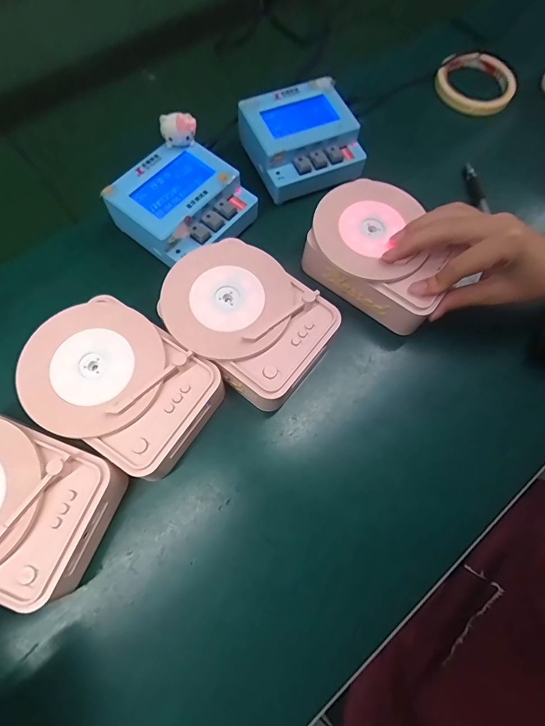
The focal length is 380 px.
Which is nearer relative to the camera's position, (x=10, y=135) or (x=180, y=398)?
(x=180, y=398)

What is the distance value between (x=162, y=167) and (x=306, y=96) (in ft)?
0.553

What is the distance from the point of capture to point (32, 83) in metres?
0.469

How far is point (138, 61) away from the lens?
19.35 inches

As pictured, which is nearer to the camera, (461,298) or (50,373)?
(50,373)

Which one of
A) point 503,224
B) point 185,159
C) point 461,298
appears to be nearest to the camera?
point 503,224

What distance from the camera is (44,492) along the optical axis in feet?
0.811

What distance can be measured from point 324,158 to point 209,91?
22.6 centimetres

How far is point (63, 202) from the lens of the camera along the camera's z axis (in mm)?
399

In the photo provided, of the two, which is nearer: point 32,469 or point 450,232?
point 32,469

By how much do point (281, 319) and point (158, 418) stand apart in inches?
4.60

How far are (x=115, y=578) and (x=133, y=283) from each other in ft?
0.800

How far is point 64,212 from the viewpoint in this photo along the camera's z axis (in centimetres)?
39.6

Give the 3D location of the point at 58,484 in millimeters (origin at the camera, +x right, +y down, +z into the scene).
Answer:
(-141, 80, 250)

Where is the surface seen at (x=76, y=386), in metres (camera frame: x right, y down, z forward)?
(-0.139, 0.017, 0.269)

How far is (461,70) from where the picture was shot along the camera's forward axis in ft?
1.594

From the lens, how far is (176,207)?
0.332m

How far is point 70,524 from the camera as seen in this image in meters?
0.246

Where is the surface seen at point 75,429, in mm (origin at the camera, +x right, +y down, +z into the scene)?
(-135, 46, 260)

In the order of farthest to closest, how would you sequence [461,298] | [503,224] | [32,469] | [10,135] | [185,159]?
[10,135]
[185,159]
[461,298]
[503,224]
[32,469]

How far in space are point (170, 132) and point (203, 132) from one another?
216 millimetres

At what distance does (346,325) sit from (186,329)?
15.8 centimetres

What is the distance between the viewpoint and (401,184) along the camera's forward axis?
50.4 centimetres
